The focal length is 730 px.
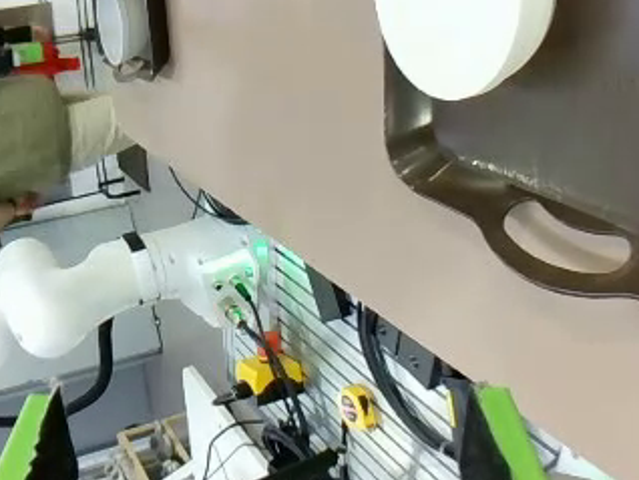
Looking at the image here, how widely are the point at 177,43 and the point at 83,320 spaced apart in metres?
0.45

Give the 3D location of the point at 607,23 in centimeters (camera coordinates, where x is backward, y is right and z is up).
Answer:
(-32.1, 14.0, 10.1)

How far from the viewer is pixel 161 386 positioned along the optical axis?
15.408 ft

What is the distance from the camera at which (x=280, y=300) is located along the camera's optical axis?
43.15 inches

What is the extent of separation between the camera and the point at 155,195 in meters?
4.72

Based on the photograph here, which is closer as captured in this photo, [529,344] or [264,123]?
[529,344]

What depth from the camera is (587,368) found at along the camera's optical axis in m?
0.39

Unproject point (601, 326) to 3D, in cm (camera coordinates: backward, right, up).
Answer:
(-37.7, 15.4, -4.8)

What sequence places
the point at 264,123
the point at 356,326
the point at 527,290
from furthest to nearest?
the point at 356,326
the point at 264,123
the point at 527,290

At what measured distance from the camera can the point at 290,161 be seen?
2.153ft

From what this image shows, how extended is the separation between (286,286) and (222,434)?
14.46 inches

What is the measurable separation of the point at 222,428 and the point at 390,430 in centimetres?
47.0

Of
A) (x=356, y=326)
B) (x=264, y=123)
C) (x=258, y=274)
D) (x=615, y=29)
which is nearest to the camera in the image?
(x=615, y=29)

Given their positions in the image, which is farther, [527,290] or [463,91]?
[527,290]

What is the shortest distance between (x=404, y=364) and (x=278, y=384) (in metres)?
0.31

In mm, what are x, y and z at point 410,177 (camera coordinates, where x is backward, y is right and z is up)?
(-457, 58, 39)

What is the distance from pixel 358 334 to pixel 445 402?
0.562 feet

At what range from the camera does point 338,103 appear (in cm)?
56.1

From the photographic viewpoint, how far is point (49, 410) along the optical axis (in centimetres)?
12.7

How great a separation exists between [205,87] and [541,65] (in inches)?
19.51

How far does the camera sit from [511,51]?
315mm

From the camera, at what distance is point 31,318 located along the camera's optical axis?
997 mm

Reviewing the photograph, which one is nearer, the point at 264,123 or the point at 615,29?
the point at 615,29
